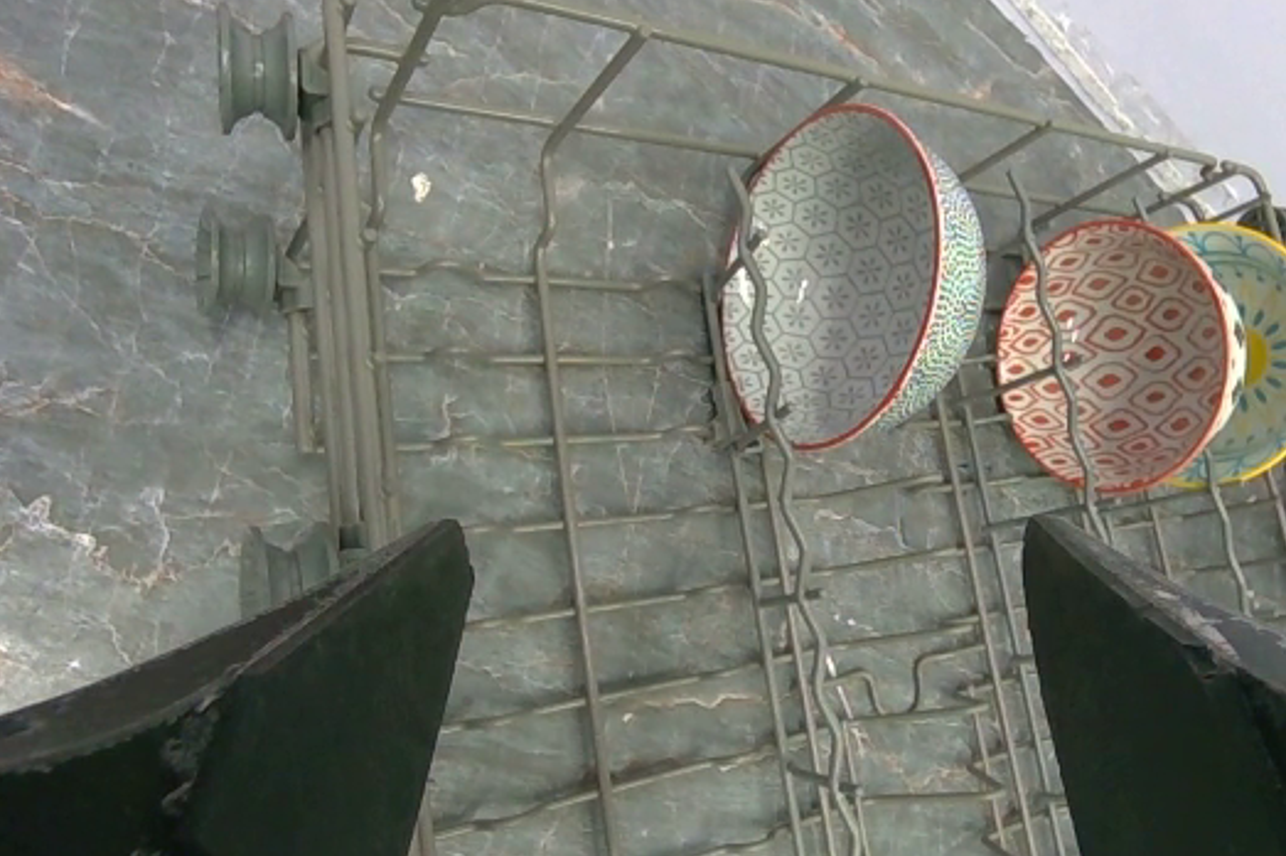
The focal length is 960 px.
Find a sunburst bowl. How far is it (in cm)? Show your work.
Pixel: (1284, 308)
Endpoints: (1252, 231), (1254, 475)
Size in the image = √((1254 - 1252)² + (475 - 231)²) = 244 px
Physical size ≈ 10.9 cm
Depth = focal length × physical size / size in the image = 960 × 10.9 / 244 = 42.9 cm
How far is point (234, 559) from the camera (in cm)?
26.8
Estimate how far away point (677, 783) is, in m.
0.33
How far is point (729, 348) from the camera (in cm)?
36.8
